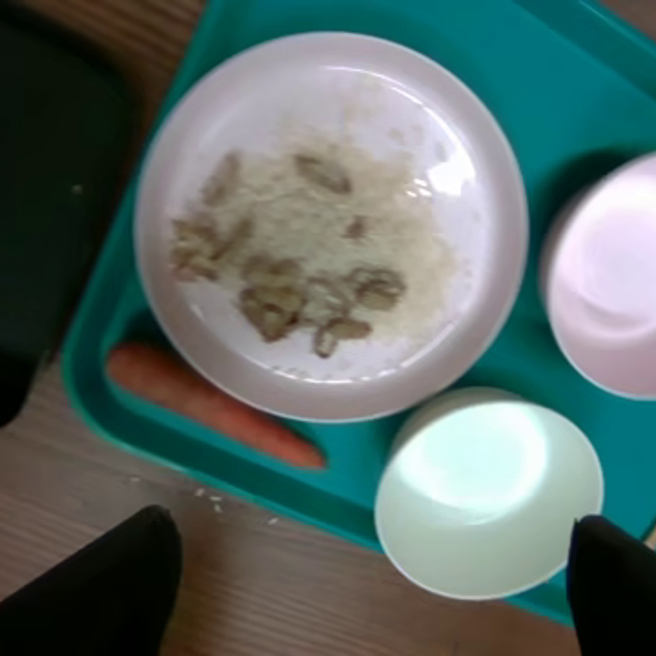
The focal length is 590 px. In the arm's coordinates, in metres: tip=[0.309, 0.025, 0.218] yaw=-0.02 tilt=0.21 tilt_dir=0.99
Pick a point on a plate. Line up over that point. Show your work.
Plate: at (327, 84)
Spot straight below the gripper: (326, 287)
Offset right in the picture: about 0.002 m
Offset up in the picture: about 0.093 m
Picture right, in the arm's axes = (cos(yaw), sin(yaw)) = (cos(-0.02), sin(-0.02)) = (1.000, -0.020)
Picture up, in the arm's axes = (-sin(yaw), cos(yaw)) = (0.020, 1.000)
Move = offset right * picture right + offset up * picture up = 0.002 * (1.000, -0.020) + 0.093 * (0.020, 1.000) = (0.004, 0.093) m
Target = tip + move = (0.309, 0.025) + (0.004, 0.093) = (0.313, 0.118) m
Length of the move = sqrt(0.004^2 + 0.093^2) = 0.093 m
Lined up to begin with (within 0.02 m)? 0.093 >= 0.02, so no
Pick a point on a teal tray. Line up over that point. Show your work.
Teal tray: at (589, 93)
Spot straight below the gripper: (326, 287)
Offset right in the picture: about 0.133 m
Offset up in the picture: about 0.093 m
Picture right, in the arm's axes = (cos(yaw), sin(yaw)) = (cos(-0.02), sin(-0.02)) = (1.000, -0.020)
Picture up, in the arm's axes = (-sin(yaw), cos(yaw)) = (0.020, 1.000)
Move = offset right * picture right + offset up * picture up = 0.133 * (1.000, -0.020) + 0.093 * (0.020, 1.000) = (0.135, 0.090) m
Target = tip + move = (0.309, 0.025) + (0.135, 0.090) = (0.444, 0.115) m
Length of the move = sqrt(0.135^2 + 0.090^2) = 0.162 m
Lined up to begin with (within 0.02 m)? 0.162 >= 0.02, so no
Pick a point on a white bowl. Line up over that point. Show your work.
White bowl: at (492, 480)
Spot straight below the gripper: (326, 287)
Offset right in the picture: about 0.097 m
Offset up in the picture: about -0.121 m
Picture right, in the arm's axes = (cos(yaw), sin(yaw)) = (cos(-0.02), sin(-0.02)) = (1.000, -0.020)
Picture up, in the arm's axes = (-sin(yaw), cos(yaw)) = (0.020, 1.000)
Move = offset right * picture right + offset up * picture up = 0.097 * (1.000, -0.020) + (-0.121) * (0.020, 1.000) = (0.095, -0.123) m
Target = tip + move = (0.309, 0.025) + (0.095, -0.123) = (0.404, -0.098) m
Length of the move = sqrt(0.095^2 + (-0.123)^2) = 0.155 m
Lined up to begin with (within 0.02 m)? 0.155 >= 0.02, so no
